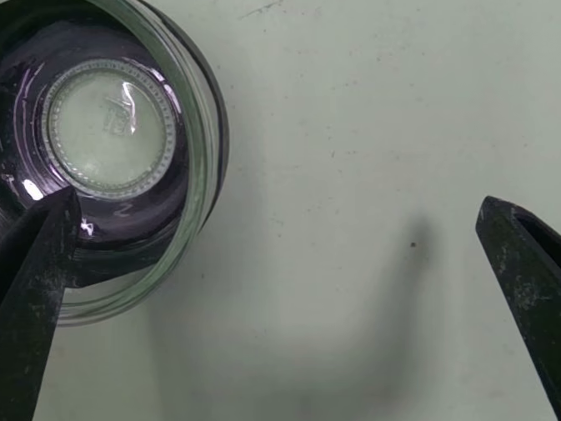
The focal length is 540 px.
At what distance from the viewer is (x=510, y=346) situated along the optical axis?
16.8cm

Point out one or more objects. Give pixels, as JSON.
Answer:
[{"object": "glass cup", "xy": [42, 134]}]

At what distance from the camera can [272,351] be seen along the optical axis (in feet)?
0.567

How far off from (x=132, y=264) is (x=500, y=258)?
0.088m

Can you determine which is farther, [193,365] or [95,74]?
[193,365]

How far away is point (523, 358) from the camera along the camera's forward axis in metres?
0.169

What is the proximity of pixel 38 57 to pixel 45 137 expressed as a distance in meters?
0.024

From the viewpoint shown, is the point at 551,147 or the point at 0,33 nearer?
the point at 0,33

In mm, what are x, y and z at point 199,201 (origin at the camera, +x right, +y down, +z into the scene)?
(-18, -2, 115)

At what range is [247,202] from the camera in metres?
0.161

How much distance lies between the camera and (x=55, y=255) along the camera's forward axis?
0.103 metres

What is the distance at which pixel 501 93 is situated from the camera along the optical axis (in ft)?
0.491

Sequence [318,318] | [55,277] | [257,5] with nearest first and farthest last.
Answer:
[55,277]
[257,5]
[318,318]

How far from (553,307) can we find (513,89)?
0.241ft

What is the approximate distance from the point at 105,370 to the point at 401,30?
0.141 m

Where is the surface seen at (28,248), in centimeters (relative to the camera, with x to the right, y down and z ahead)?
(-4.6, 0.7, 9.5)

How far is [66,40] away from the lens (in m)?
0.138

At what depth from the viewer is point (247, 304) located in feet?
0.555
